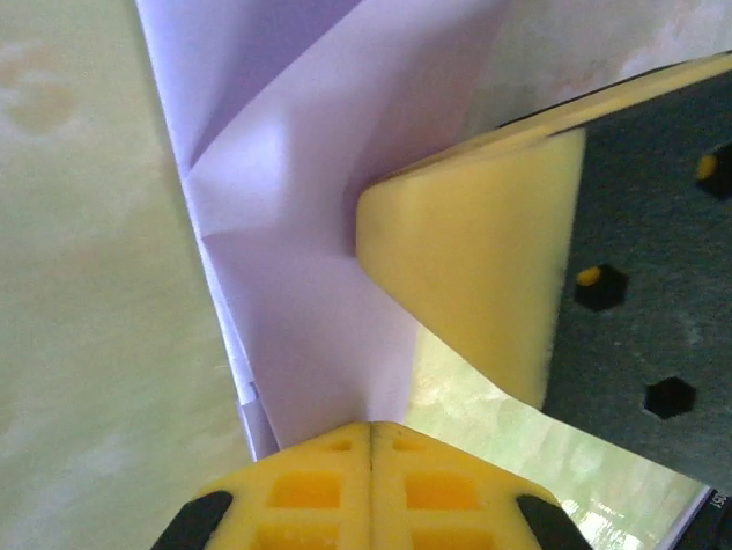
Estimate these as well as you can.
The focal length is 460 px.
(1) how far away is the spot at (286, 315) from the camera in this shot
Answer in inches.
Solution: 3.1
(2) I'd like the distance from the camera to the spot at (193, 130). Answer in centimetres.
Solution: 6.5
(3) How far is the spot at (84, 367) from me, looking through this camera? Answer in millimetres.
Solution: 63
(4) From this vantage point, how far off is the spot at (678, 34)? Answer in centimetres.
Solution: 14.5
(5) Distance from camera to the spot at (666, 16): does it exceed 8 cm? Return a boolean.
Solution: True
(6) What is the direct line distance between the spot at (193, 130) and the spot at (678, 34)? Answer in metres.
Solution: 0.159
